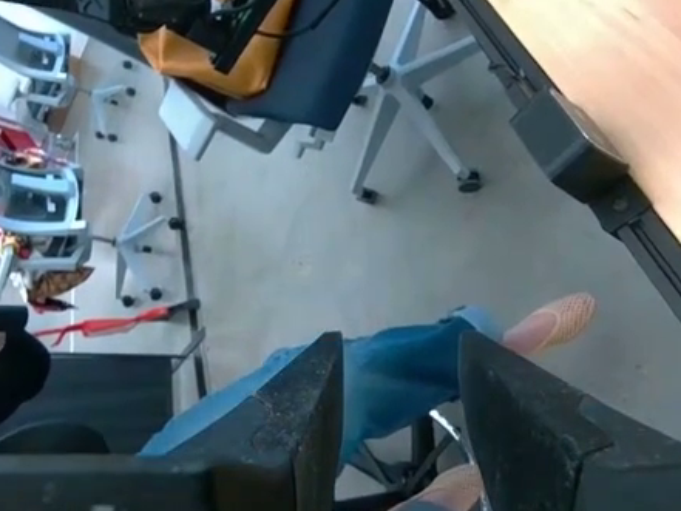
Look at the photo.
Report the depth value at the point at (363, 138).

161.4 cm, roughly.

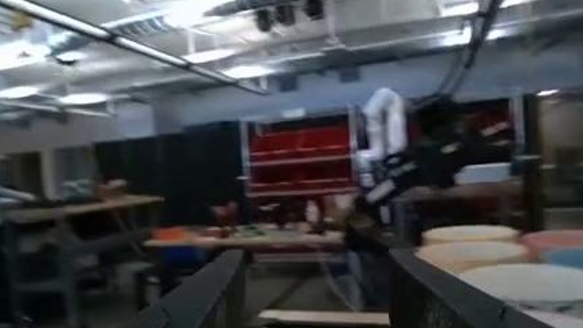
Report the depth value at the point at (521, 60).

534.9 cm, roughly.

